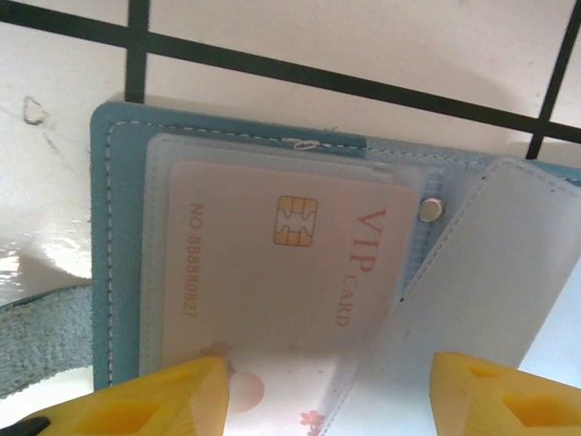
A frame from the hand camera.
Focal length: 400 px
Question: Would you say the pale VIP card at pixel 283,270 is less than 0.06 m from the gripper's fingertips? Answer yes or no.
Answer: yes

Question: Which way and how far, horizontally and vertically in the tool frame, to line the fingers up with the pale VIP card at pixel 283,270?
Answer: left 0.011 m, then up 0.023 m

